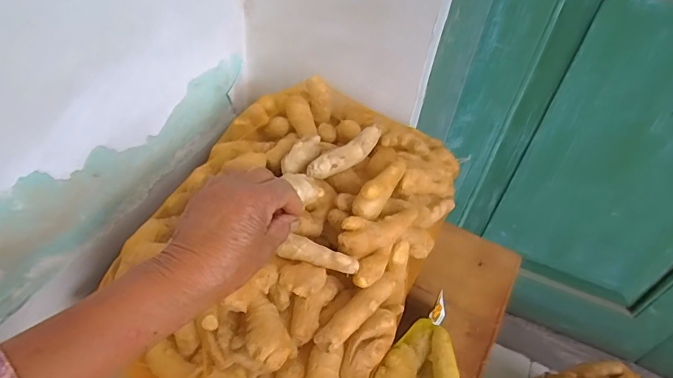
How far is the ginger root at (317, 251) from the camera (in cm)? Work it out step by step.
Endpoints: (280, 244), (359, 264)
Physical size ~ 7.8 cm
Size in the image = sqrt((359 - 280)**2 + (264 - 244)**2) = 81 px
Focal length ~ 440 px
Depth = focal length * physical size / size in the image = 440 * 7.8 / 81 = 42.4 cm
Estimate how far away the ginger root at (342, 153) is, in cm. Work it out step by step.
Endpoints: (307, 175), (381, 130)
Physical size ~ 9.5 cm
Size in the image = sqrt((381 - 307)**2 + (175 - 130)**2) = 87 px
Depth = focal length * physical size / size in the image = 440 * 9.5 / 87 = 48.0 cm
